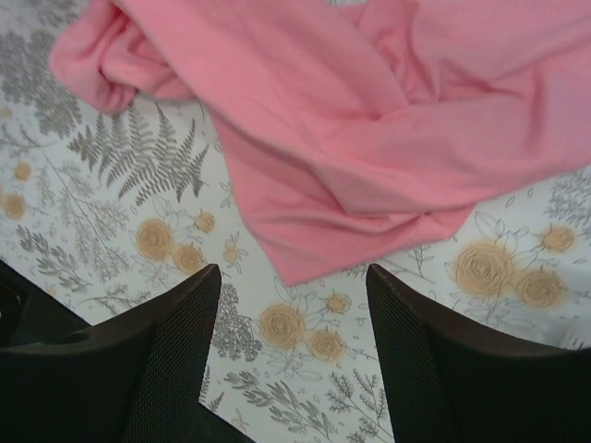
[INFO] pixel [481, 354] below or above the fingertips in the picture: below
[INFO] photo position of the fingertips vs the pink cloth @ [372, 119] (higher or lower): lower
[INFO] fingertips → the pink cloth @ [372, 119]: 7.2 inches
